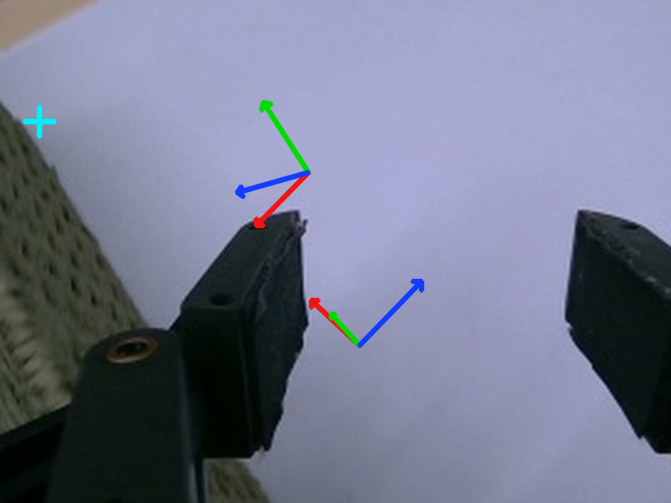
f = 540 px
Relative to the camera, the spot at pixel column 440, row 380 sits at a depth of 21.0 cm.
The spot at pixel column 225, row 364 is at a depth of 7.8 cm.
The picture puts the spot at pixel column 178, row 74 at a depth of 32.4 cm.
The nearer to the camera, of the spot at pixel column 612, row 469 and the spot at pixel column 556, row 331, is the spot at pixel column 612, row 469.
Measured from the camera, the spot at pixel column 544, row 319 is 21.5 cm away.
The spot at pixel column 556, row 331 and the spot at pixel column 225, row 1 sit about 28.9 cm from each other.
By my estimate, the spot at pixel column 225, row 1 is 35.4 cm from the camera.
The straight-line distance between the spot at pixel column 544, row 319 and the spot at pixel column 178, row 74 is 24.5 cm.
